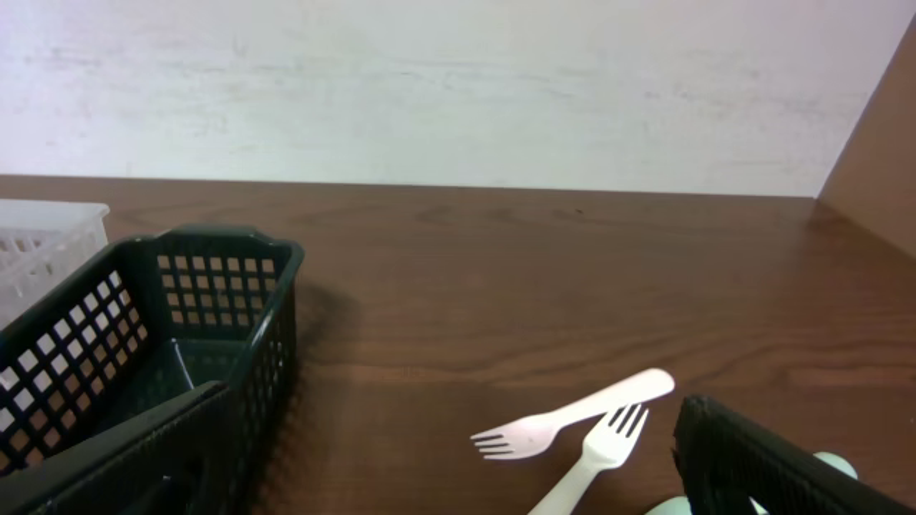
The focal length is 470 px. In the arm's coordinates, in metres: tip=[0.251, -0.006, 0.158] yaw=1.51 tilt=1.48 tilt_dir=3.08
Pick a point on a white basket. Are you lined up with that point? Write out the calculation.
White basket: at (36, 265)
Spot straight below the gripper: below the image
Gap right in the image ≈ -0.255 m
Gap up in the image ≈ 0.172 m
Image right, in the arm's axes = (cos(yaw), sin(yaw)) = (cos(1.51), sin(1.51)) = (0.061, 0.998)
Image up, in the arm's axes = (-sin(yaw), cos(yaw)) = (-0.998, 0.061)
Move = gap right × image right + gap up × image up = -0.255 × (0.061, 0.998) + 0.172 × (-0.998, 0.061) = (-0.187, -0.244) m
Target = tip + move = (0.251, -0.006) + (-0.187, -0.244) = (0.064, -0.250) m
Distance to move = √((-0.187)² + (-0.244)²) = 0.307 m
Lined up (within 0.02 m)? 0.307 ≥ 0.02, so no
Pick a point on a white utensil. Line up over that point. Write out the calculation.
White utensil: at (517, 441)
Spot straight below the gripper: below the image
Gap right in the image ≈ 0.037 m
Gap up in the image ≈ 0.129 m
Image right, in the arm's axes = (cos(yaw), sin(yaw)) = (cos(1.51), sin(1.51)) = (0.061, 0.998)
Image up, in the arm's axes = (-sin(yaw), cos(yaw)) = (-0.998, 0.061)
Move = gap right × image right + gap up × image up = 0.037 × (0.061, 0.998) + 0.129 × (-0.998, 0.061) = (-0.126, 0.045) m
Target = tip + move = (0.251, -0.006) + (-0.126, 0.045) = (0.125, 0.039) m
Distance to move = √((-0.126)² + 0.045²) = 0.134 m
Lined up before moving (within 0.02 m)? 0.134 ≥ 0.02, so no
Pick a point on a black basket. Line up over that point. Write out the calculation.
Black basket: at (166, 321)
Spot straight below the gripper: below the image
Gap right in the image ≈ -0.212 m
Gap up in the image ≈ 0.200 m
Image right, in the arm's axes = (cos(yaw), sin(yaw)) = (cos(1.51), sin(1.51)) = (0.061, 0.998)
Image up, in the arm's axes = (-sin(yaw), cos(yaw)) = (-0.998, 0.061)
Move = gap right × image right + gap up × image up = -0.212 × (0.061, 0.998) + 0.200 × (-0.998, 0.061) = (-0.213, -0.199) m
Target = tip + move = (0.251, -0.006) + (-0.213, -0.199) = (0.038, -0.205) m
Distance to move = √((-0.213)² + (-0.199)²) = 0.291 m
Lined up before moving (within 0.02 m)? 0.291 ≥ 0.02, so no
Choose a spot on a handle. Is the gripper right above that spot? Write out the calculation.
Handle: at (647, 385)
Spot straight below the gripper: below the image
Gap right in the image ≈ 0.136 m
Gap up in the image ≈ 0.179 m
Image right, in the arm's axes = (cos(yaw), sin(yaw)) = (cos(1.51), sin(1.51)) = (0.061, 0.998)
Image up, in the arm's axes = (-sin(yaw), cos(yaw)) = (-0.998, 0.061)
Move = gap right × image right + gap up × image up = 0.136 × (0.061, 0.998) + 0.179 × (-0.998, 0.061) = (-0.170, 0.147) m
Target = tip + move = (0.251, -0.006) + (-0.170, 0.147) = (0.081, 0.141) m
Distance to move = √((-0.170)² + 0.147²) = 0.225 m
Lined up (within 0.02 m)? 0.225 ≥ 0.02, so no
